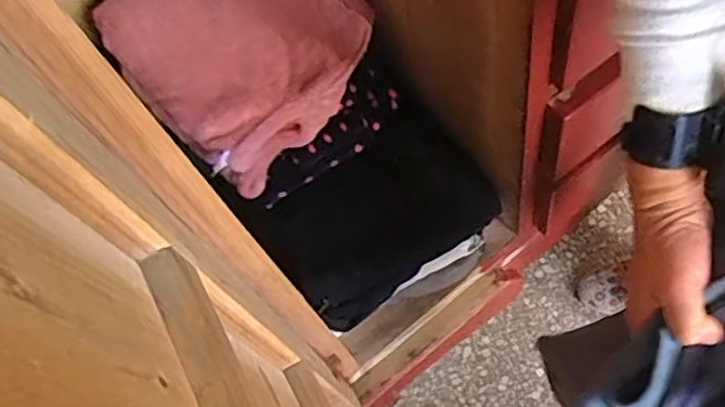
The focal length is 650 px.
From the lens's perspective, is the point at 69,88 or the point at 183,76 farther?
the point at 183,76

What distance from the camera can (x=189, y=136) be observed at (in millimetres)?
798

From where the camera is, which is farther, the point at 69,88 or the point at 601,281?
the point at 601,281

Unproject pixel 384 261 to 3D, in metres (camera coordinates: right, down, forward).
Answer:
(0.030, 0.072, 0.809)

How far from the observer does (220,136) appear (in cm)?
77.8

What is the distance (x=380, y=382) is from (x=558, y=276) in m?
0.386

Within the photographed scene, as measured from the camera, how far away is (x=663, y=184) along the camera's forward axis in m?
0.382

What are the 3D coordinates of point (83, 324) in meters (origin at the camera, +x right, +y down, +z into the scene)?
(-0.102, 0.047, 0.269)

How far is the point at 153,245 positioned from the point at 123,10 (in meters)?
0.555

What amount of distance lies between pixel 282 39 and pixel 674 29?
0.525m

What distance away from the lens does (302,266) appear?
806 millimetres

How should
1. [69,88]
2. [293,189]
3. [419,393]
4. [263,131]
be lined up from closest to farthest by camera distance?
1. [69,88]
2. [263,131]
3. [293,189]
4. [419,393]

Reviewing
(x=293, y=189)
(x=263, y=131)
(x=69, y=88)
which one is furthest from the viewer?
(x=293, y=189)

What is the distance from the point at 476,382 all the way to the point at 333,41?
0.569m

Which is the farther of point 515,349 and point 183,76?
point 515,349

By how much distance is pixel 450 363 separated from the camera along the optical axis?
103.8cm

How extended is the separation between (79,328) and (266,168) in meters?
0.552

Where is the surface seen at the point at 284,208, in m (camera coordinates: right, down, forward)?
(-0.091, 0.008, 0.850)

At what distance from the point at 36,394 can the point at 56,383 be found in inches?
0.52

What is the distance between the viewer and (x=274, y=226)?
2.745 ft

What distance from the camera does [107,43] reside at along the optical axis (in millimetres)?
849

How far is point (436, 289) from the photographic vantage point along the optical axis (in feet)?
2.919

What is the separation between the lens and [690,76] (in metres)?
0.355
